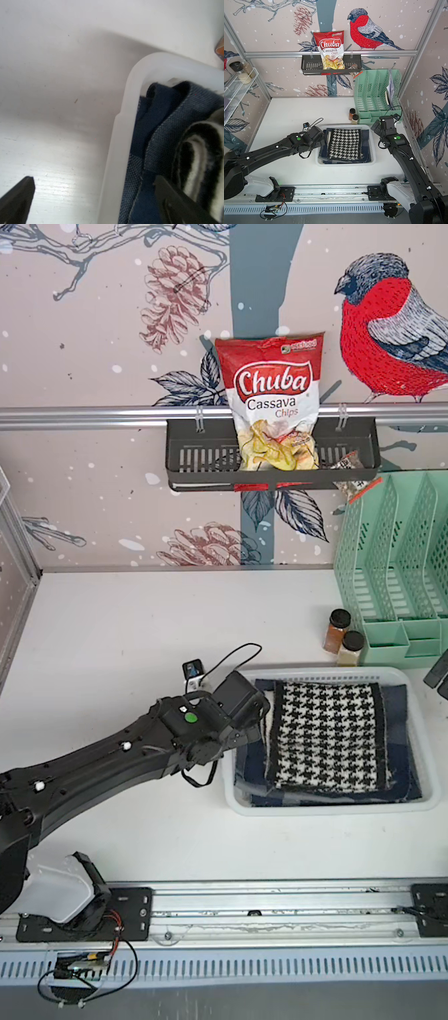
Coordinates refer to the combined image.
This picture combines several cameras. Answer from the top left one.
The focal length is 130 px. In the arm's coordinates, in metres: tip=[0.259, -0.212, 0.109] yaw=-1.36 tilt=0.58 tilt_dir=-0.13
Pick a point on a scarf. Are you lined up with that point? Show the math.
Scarf: at (193, 155)
Going straight down, the gripper lands at: (81, 149)
Error right in the image ≈ 0.088 m
Error up in the image ≈ 0.014 m (as if seen from straight overhead; perspective puts the point's pixel below the landing spot)
Image right, in the arm's axes = (cos(yaw), sin(yaw)) = (cos(-1.36), sin(-1.36)) = (0.209, -0.978)
Image up, in the arm's axes = (-sin(yaw), cos(yaw)) = (0.978, 0.209)
Move = error right × image right + error up × image up = 0.088 × (0.209, -0.978) + 0.014 × (0.978, 0.209) = (0.032, -0.083) m
New position = tip + move = (0.259, -0.212) + (0.032, -0.083) = (0.291, -0.295) m
Distance to move = √(0.032² + (-0.083)²) = 0.089 m
Lined up (within 0.02 m)? 0.089 ≥ 0.02, so no
